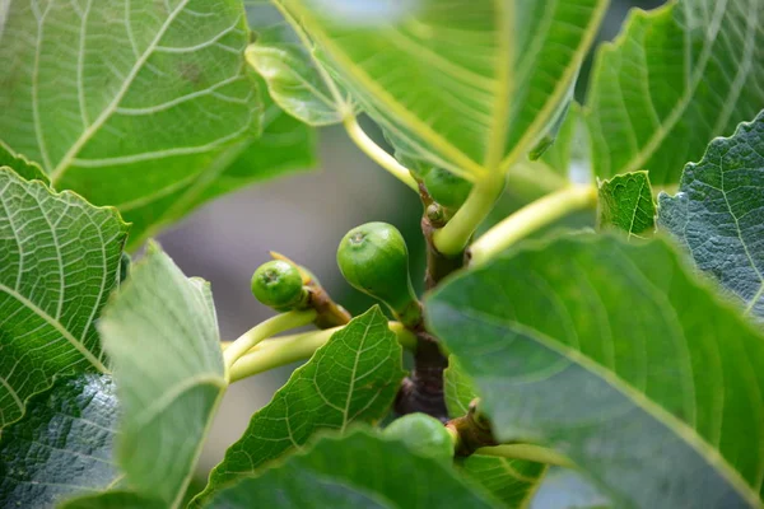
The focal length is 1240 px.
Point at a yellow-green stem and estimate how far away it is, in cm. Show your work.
Pixel: (298, 350)
Opposite edges: (234, 363), (408, 330)
Size in the image = √((408 - 234)² + (363 - 330)²) = 177 px
Physical size ≈ 4.9 cm
Depth = focal length × physical size / size in the image = 1240 × 4.9 / 177 = 34.3 cm
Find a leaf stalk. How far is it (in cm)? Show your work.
Pixel: (531, 220)
Opposite edges: (470, 255), (594, 186)
Size in the image = √((594 - 470)² + (255 - 186)²) = 142 px
Physical size ≈ 4.3 cm
Depth = focal length × physical size / size in the image = 1240 × 4.3 / 142 = 37.5 cm
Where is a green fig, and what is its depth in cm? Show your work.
Pixel: (380, 267)
Opposite edges: (354, 228), (417, 323)
Size in the image = √((417 - 354)² + (323 - 228)²) = 114 px
Physical size ≈ 3.2 cm
Depth = focal length × physical size / size in the image = 1240 × 3.2 / 114 = 34.8 cm
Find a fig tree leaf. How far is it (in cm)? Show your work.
Pixel: (322, 396)
Opposite edges: (200, 495), (394, 337)
Size in the image = √((394 - 200)² + (495 - 337)²) = 250 px
Physical size ≈ 6.6 cm
Depth = focal length × physical size / size in the image = 1240 × 6.6 / 250 = 32.7 cm
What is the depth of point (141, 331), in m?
0.260
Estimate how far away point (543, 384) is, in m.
0.251
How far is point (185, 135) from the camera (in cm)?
40.1
